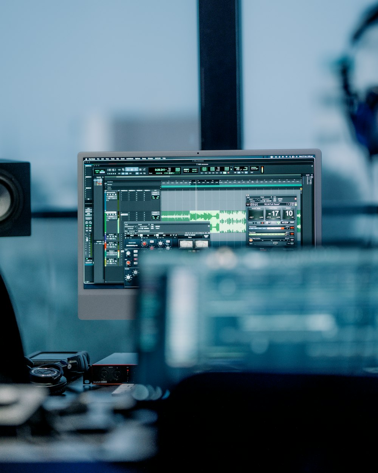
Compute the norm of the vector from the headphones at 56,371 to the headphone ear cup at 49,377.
1.2 in
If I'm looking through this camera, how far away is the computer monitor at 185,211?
49.3 in
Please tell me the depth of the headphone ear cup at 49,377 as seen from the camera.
43.3 in
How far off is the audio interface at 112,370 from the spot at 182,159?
19.9 in
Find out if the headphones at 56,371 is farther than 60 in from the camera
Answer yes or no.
no
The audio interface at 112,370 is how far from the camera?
45.6 in
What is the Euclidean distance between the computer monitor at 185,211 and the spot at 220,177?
4.6 in
